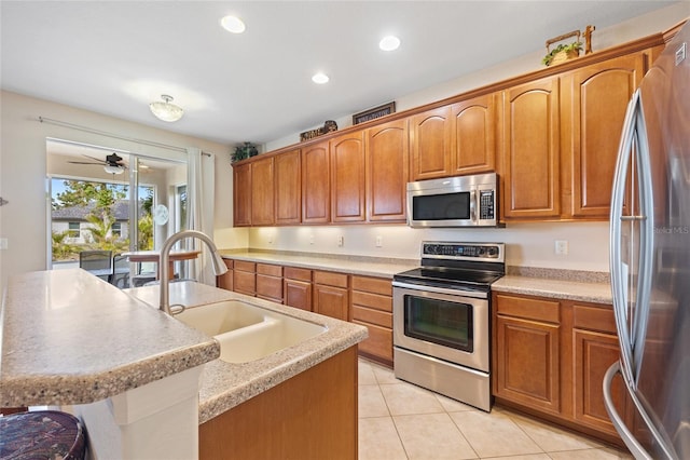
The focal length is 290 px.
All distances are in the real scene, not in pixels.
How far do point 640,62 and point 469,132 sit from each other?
102 cm

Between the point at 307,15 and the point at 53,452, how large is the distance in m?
2.41

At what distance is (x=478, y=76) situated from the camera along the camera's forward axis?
267cm

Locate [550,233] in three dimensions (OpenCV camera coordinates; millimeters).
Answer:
(1625, 30, 2307)

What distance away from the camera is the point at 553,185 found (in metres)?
2.05

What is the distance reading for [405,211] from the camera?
2799 millimetres

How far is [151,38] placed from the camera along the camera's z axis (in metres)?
2.13

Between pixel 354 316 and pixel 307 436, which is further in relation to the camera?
pixel 354 316

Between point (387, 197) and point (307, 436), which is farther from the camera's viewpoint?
point (387, 197)

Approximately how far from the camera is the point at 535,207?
2.13 meters

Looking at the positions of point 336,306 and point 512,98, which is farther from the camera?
point 336,306

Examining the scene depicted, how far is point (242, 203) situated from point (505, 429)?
4.24 m

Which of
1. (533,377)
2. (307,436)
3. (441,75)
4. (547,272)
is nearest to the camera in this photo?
(307,436)

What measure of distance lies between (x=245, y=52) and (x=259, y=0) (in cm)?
58

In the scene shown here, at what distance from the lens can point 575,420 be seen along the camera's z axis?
179 cm

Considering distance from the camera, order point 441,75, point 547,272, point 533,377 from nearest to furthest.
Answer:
point 533,377 → point 547,272 → point 441,75

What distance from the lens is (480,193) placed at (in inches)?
91.0

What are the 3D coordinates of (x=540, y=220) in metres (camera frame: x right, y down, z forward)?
(1.43, -0.07, 2.13)

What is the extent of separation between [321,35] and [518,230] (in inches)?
86.2

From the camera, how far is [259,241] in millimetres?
4914

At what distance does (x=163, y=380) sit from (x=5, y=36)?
3157mm

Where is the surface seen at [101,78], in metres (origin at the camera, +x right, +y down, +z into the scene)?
(-2.21, -1.38, 2.65)

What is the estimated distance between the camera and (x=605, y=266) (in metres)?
2.09
